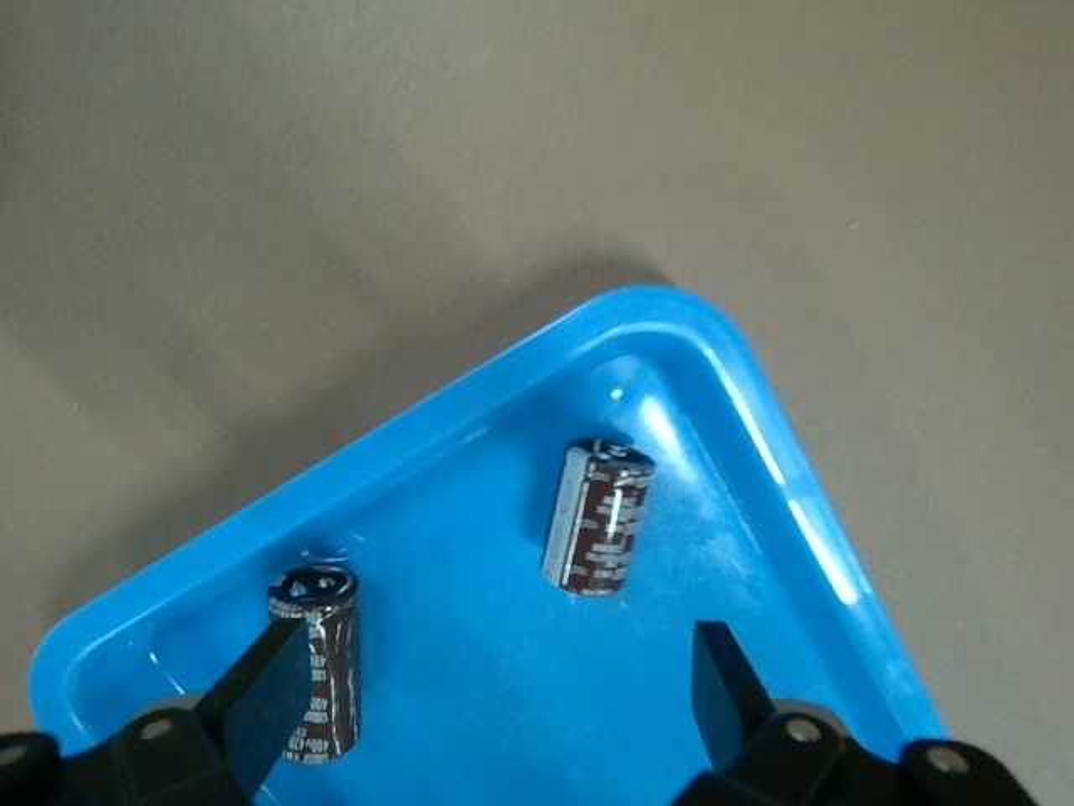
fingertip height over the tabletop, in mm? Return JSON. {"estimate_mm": 75}
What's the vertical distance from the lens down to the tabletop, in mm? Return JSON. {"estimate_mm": 221}
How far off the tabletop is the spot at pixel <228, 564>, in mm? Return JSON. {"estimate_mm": 33}
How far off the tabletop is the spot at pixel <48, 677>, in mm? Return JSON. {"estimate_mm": 31}
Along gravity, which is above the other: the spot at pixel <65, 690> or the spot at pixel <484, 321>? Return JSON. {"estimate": "spot at pixel <65, 690>"}
